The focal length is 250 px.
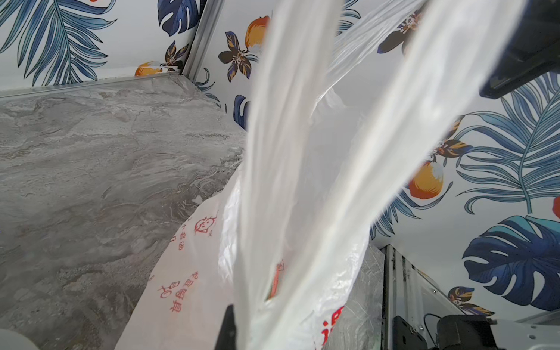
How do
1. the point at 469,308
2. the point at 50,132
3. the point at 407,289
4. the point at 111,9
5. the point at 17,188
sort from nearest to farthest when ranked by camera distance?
the point at 17,188 → the point at 50,132 → the point at 111,9 → the point at 407,289 → the point at 469,308

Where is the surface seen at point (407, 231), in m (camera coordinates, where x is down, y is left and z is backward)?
(0.134, -0.314, -0.682)

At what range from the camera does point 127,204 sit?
0.345 metres

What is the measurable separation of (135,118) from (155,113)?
0.053m

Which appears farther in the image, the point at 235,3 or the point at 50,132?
the point at 235,3

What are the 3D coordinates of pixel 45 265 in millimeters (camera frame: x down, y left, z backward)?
(95, 261, -243)

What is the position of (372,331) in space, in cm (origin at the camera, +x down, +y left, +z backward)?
(26.3, -16.2, -47.5)

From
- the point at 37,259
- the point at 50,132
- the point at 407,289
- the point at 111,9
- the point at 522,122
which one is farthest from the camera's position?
the point at 407,289

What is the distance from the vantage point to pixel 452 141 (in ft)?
1.888

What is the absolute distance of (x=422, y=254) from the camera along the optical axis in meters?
0.690

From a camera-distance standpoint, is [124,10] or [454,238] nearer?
[124,10]

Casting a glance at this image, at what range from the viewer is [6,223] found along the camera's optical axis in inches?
9.59

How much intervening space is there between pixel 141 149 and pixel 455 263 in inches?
29.48

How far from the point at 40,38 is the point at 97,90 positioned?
0.112 m

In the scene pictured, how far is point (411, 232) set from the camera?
67.7 centimetres

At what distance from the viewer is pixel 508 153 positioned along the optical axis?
552 mm

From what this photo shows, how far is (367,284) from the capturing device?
55.5cm

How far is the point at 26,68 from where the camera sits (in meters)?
0.358

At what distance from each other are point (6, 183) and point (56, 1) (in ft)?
0.878

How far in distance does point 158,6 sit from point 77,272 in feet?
1.722

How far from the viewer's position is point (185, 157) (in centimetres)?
47.8

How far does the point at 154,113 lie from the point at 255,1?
1.161 feet

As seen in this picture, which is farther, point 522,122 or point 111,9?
point 522,122
